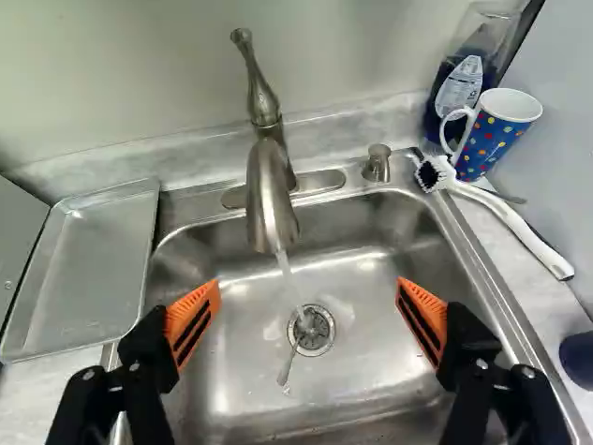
The picture puts the spot at pixel column 471, row 365 at a depth of 96 millimeters.
Looking through the camera, the spot at pixel column 354, row 421 is about 393 millimeters away.
The actual distance between the spot at pixel column 78, row 62 and the spot at pixel column 528, row 284 is close to 757 millimeters.
In camera coordinates, the spot at pixel column 502, row 371 has a depth of 96 millimeters.
In camera coordinates, the spot at pixel column 78, row 62 has a depth of 335 millimeters.
From the camera's viewpoint, the farther of the spot at pixel column 528, row 284 and the spot at pixel column 533, row 419 is the spot at pixel column 528, row 284.
